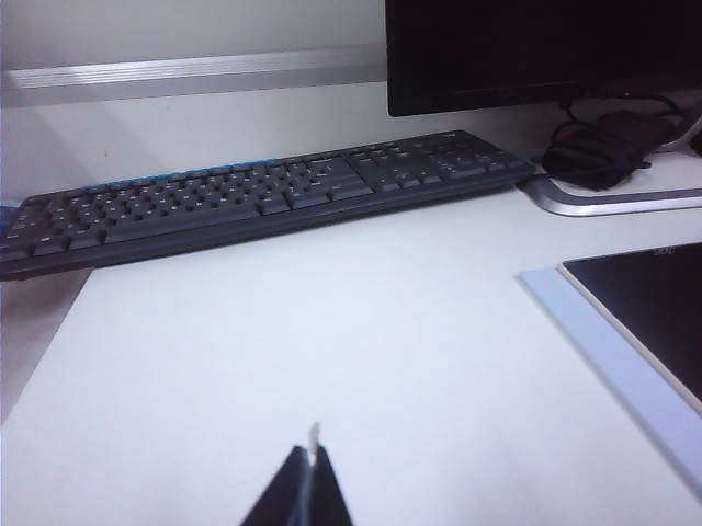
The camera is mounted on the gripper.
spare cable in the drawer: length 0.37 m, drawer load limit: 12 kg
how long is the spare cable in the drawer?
the spare cable is 0.37 m long.
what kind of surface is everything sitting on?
it's all on a smooth white desk or tabletop.
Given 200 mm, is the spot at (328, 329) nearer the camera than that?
no
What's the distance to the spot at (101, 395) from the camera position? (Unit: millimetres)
I'd estimate 254 mm.
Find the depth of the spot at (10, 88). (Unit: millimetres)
That's 500 mm.
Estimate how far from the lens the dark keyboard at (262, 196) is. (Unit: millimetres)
The camera is 408 mm from the dark keyboard at (262, 196).
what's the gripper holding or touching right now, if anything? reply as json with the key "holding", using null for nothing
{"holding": null}
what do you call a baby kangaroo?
a joey
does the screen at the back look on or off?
it looks off, since the part in view is just black.
